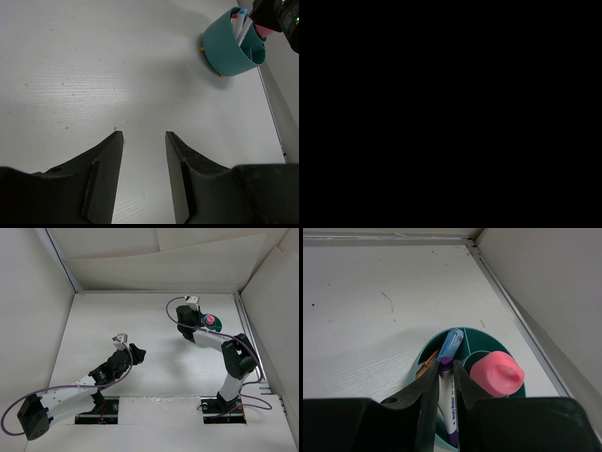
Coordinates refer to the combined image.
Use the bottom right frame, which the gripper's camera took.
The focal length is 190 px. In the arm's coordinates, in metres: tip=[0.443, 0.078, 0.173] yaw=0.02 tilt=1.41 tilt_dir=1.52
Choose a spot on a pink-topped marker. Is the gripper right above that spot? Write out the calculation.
Pink-topped marker: pixel (497, 373)
Where the gripper would land: (446, 365)
Gap right in the picture ≈ 0.047 m
Gap up in the picture ≈ -0.002 m
Picture right, in the arm's axes = (cos(yaw), sin(yaw)) = (cos(0.02), sin(0.02)) = (1.000, 0.020)
Picture up, in the arm's axes = (-sin(yaw), cos(yaw)) = (-0.020, 1.000)
Move = gap right × picture right + gap up × picture up = 0.047 × (1.000, 0.020) + (-0.002) × (-0.020, 1.000) = (0.047, -0.001) m
Target = tip + move = (0.443, 0.078) + (0.047, -0.001) = (0.490, 0.077) m
Length of the move = √(0.047² + (-0.001)²) = 0.047 m
Lined up (within 0.02 m)? 0.047 ≥ 0.02, so no
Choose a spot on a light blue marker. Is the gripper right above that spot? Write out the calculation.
Light blue marker: pixel (453, 343)
Where the gripper would land: (446, 365)
Gap right in the picture ≈ 0.026 m
Gap up in the picture ≈ 0.052 m
Picture right, in the arm's axes = (cos(yaw), sin(yaw)) = (cos(0.02), sin(0.02)) = (1.000, 0.020)
Picture up, in the arm's axes = (-sin(yaw), cos(yaw)) = (-0.020, 1.000)
Move = gap right × picture right + gap up × picture up = 0.026 × (1.000, 0.020) + 0.052 × (-0.020, 1.000) = (0.025, 0.053) m
Target = tip + move = (0.443, 0.078) + (0.025, 0.053) = (0.468, 0.131) m
Length of the move = √(0.025² + 0.053²) = 0.059 m
Lined up (within 0.02 m)? 0.059 ≥ 0.02, so no
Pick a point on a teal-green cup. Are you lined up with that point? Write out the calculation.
Teal-green cup: pixel (490, 338)
Where the gripper would land: (446, 365)
Gap right in the picture ≈ 0.086 m
Gap up in the picture ≈ 0.075 m
Picture right, in the arm's axes = (cos(yaw), sin(yaw)) = (cos(0.02), sin(0.02)) = (1.000, 0.020)
Picture up, in the arm's axes = (-sin(yaw), cos(yaw)) = (-0.020, 1.000)
Move = gap right × picture right + gap up × picture up = 0.086 × (1.000, 0.020) + 0.075 × (-0.020, 1.000) = (0.084, 0.077) m
Target = tip + move = (0.443, 0.078) + (0.084, 0.077) = (0.527, 0.155) m
Length of the move = √(0.084² + 0.077²) = 0.114 m
Lined up (within 0.02 m)? 0.114 ≥ 0.02, so no
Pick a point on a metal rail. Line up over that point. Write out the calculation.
Metal rail: pixel (522, 328)
Where the gripper would land: (446, 365)
Gap right in the picture ≈ 0.263 m
Gap up in the picture ≈ 0.202 m
Picture right, in the arm's axes = (cos(yaw), sin(yaw)) = (cos(0.02), sin(0.02)) = (1.000, 0.020)
Picture up, in the arm's axes = (-sin(yaw), cos(yaw)) = (-0.020, 1.000)
Move = gap right × picture right + gap up × picture up = 0.263 × (1.000, 0.020) + 0.202 × (-0.020, 1.000) = (0.259, 0.207) m
Target = tip + move = (0.443, 0.078) + (0.259, 0.207) = (0.702, 0.285) m
Length of the move = √(0.259² + 0.207²) = 0.332 m
Already lined up (within 0.02 m)? 0.332 ≥ 0.02, so no
